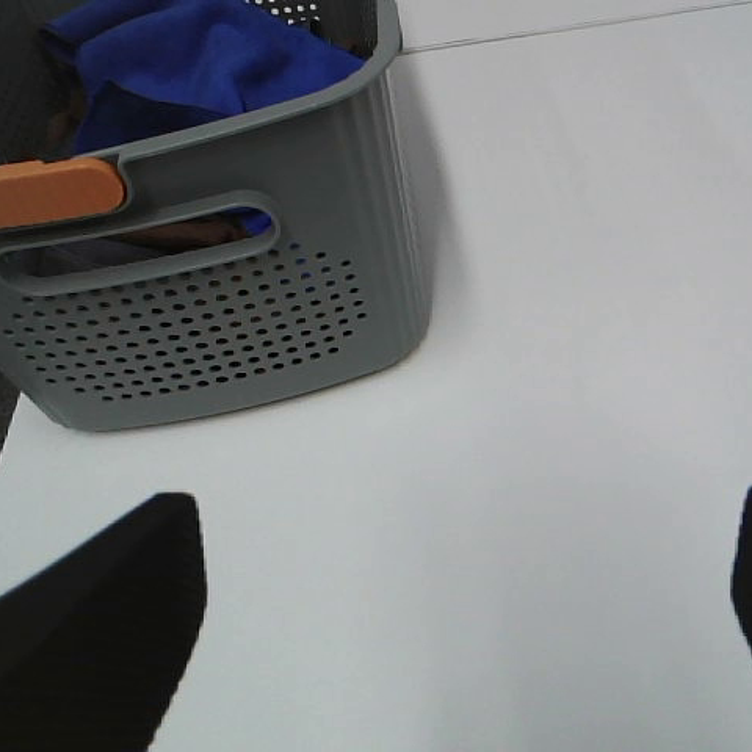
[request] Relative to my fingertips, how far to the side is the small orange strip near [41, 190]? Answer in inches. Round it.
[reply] 6 to the left
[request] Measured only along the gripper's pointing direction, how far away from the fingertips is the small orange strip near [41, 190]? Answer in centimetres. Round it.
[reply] 20
